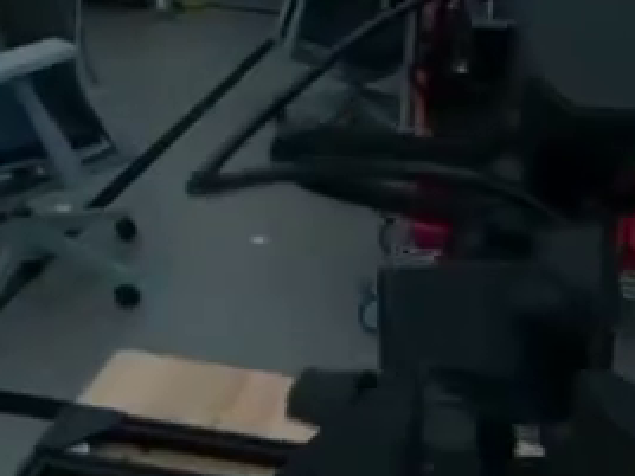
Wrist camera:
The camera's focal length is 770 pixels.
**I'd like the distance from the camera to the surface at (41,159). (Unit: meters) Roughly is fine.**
about 2.0 metres

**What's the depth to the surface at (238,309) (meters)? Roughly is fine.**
about 2.3 metres

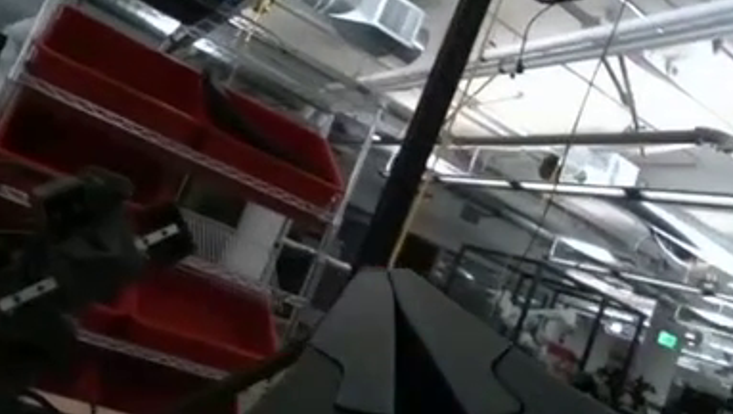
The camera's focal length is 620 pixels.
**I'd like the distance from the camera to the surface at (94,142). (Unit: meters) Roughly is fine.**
about 2.2 metres

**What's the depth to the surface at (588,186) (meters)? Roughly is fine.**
about 5.2 metres

